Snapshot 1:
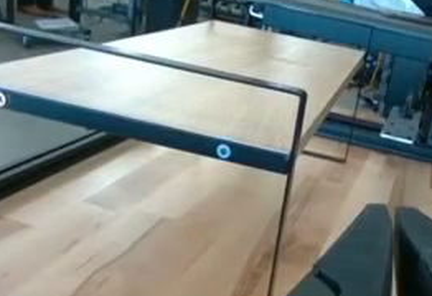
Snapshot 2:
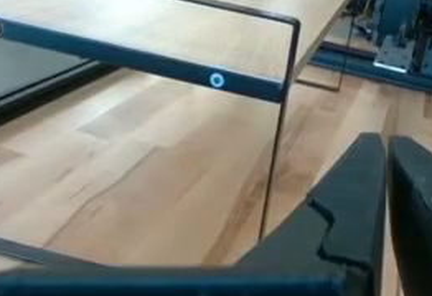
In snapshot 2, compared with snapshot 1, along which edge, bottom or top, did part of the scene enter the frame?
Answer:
bottom
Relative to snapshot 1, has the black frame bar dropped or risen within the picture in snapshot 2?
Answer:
risen
